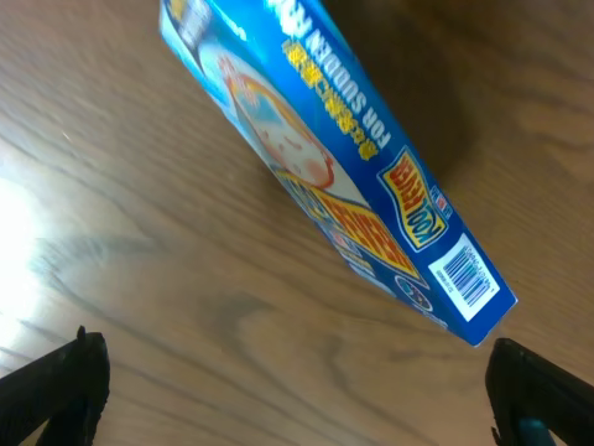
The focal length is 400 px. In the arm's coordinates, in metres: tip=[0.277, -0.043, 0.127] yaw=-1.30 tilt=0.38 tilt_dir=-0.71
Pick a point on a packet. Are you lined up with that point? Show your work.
Packet: at (264, 50)
Going straight down, the gripper lands at: (221, 233)
Gap right in the image ~ 0.000 m
Gap up in the image ~ 0.076 m
Image right, in the arm's axes = (cos(yaw), sin(yaw)) = (cos(-1.30), sin(-1.30)) = (0.267, -0.964)
Image up, in the arm's axes = (-sin(yaw), cos(yaw)) = (0.964, 0.267)
Move = gap right * image right + gap up * image up = 0.000 * (0.267, -0.964) + 0.076 * (0.964, 0.267) = (0.073, 0.020) m
New position = tip + move = (0.277, -0.043) + (0.073, 0.020) = (0.350, -0.023) m
Distance to move = sqrt(0.073**2 + 0.020**2) = 0.076 m
Lined up (within 0.02 m)? 0.076 >= 0.02, so no
